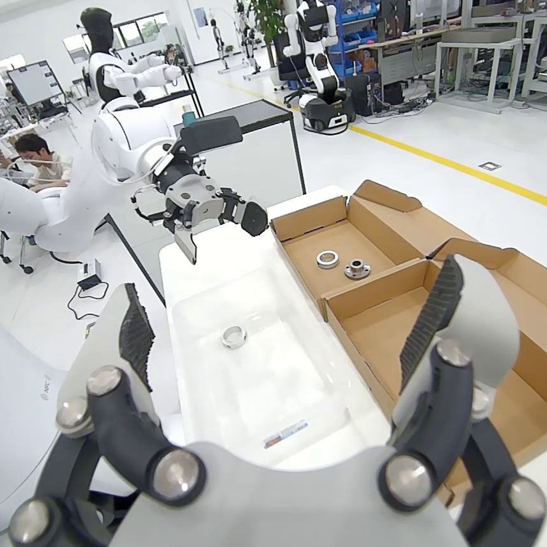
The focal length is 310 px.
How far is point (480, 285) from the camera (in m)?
0.087
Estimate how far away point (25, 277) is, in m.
2.327
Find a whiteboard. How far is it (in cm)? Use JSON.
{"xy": [37, 83], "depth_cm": 405.6}
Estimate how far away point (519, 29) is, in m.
3.152
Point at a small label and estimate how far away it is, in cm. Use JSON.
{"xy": [292, 430], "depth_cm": 44.1}
